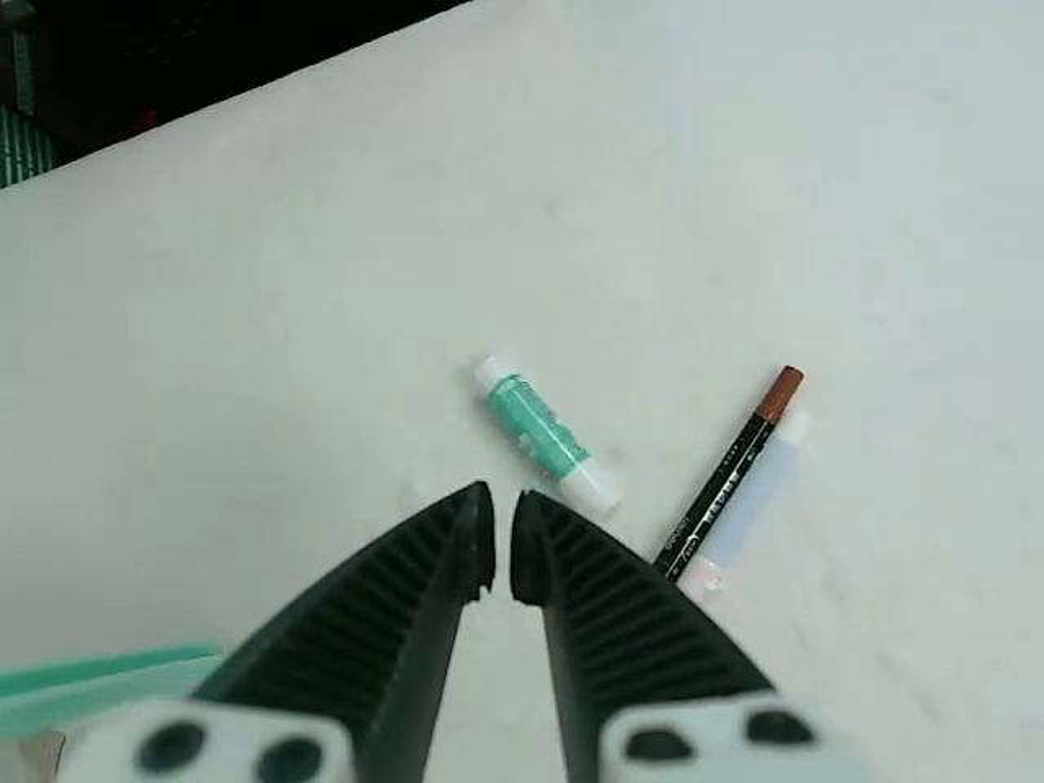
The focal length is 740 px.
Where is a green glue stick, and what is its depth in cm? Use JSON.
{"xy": [589, 488], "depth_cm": 30.9}
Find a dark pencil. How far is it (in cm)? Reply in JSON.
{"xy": [747, 444], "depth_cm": 30.4}
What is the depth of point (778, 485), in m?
0.30
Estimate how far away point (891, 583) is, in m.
0.29
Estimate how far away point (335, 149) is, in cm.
35.8
